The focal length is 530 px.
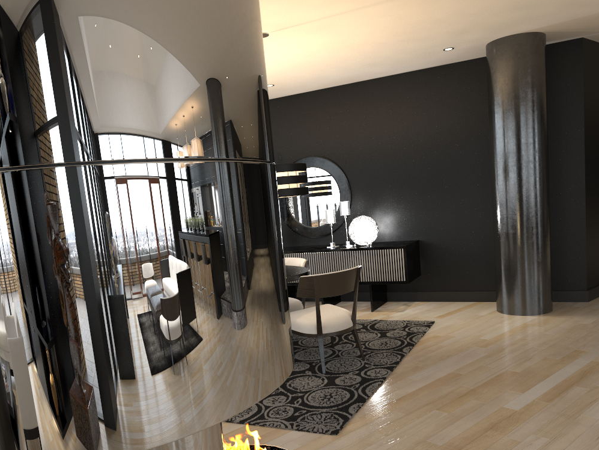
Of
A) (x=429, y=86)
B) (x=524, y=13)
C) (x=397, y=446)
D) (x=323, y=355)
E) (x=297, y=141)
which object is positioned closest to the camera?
(x=397, y=446)

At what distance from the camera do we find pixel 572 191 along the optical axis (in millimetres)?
5722

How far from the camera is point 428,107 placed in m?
6.33

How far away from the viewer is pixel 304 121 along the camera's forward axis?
7.03 m

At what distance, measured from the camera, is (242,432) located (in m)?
1.71

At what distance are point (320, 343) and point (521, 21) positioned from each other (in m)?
3.31

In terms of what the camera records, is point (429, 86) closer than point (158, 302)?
No

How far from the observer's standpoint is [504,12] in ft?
15.0

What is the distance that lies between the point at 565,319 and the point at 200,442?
470 centimetres

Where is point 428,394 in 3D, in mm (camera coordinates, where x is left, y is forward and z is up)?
(-873, 3507, -1144)

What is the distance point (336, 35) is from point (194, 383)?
4.12 metres

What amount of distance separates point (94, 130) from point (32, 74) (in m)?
0.14

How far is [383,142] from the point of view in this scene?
6.60 metres

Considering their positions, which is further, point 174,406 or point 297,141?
point 297,141

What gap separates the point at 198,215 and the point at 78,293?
30cm

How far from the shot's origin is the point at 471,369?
392cm

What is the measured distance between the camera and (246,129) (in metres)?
1.32

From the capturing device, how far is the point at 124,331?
1047mm

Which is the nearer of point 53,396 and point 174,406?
point 53,396

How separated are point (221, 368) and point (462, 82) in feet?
18.6

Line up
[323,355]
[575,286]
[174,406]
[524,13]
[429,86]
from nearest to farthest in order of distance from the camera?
[174,406] < [323,355] < [524,13] < [575,286] < [429,86]

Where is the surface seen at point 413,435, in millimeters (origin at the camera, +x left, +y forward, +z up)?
(-645, 2913, -1192)

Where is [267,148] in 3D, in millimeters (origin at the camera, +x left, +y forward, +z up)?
(85, 1437, 200)
